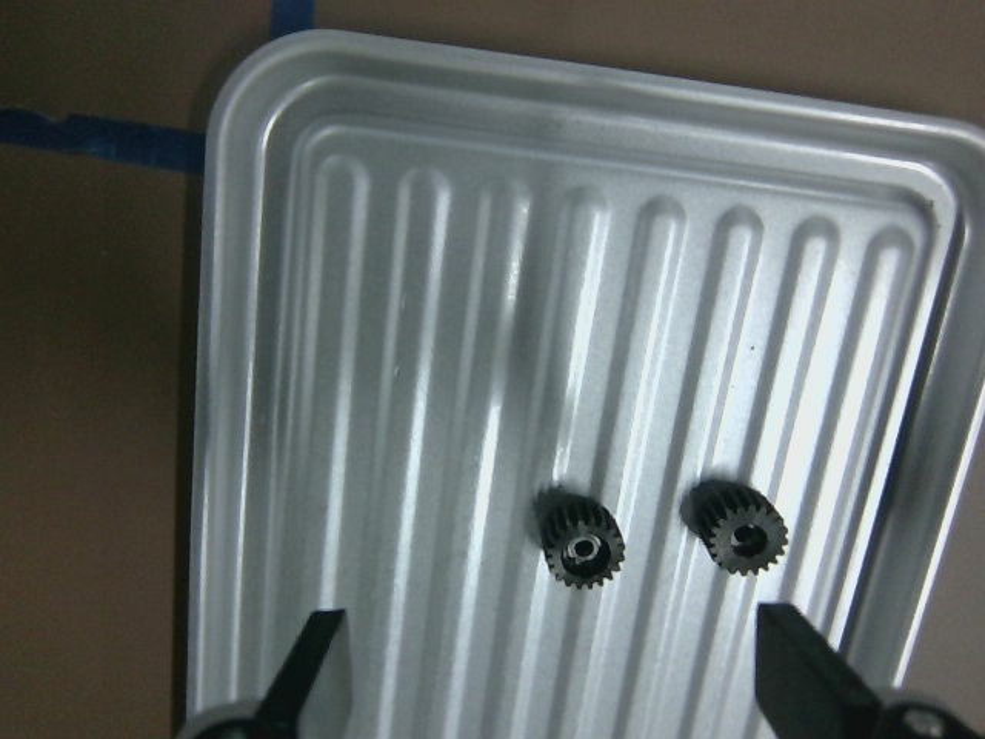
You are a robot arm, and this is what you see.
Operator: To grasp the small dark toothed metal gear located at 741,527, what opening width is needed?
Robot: 2.1 centimetres
